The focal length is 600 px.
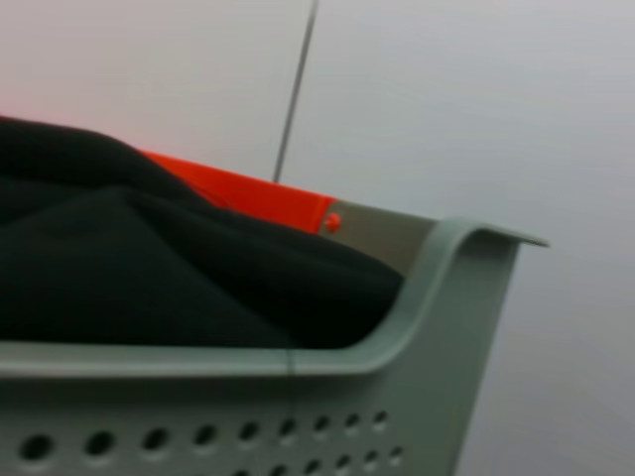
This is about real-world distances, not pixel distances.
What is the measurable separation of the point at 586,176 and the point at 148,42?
281mm

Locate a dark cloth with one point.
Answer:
[150,269]

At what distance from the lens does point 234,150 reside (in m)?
0.404

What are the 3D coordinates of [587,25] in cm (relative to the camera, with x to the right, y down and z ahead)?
(16.7, -13.1, 36.8)

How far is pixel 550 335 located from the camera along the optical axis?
1.246ft

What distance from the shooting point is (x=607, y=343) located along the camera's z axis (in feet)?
1.202

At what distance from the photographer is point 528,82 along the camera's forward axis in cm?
38.3

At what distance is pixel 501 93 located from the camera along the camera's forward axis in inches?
15.35

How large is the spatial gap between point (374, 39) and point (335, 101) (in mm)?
49

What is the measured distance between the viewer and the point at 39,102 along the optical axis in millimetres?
366

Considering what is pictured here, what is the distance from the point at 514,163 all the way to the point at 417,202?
0.224 feet

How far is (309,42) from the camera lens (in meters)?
0.403

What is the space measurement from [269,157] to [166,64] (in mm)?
87

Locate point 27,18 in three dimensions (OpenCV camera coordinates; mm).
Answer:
(-166, -131, 357)

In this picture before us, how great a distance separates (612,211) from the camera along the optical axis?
365mm
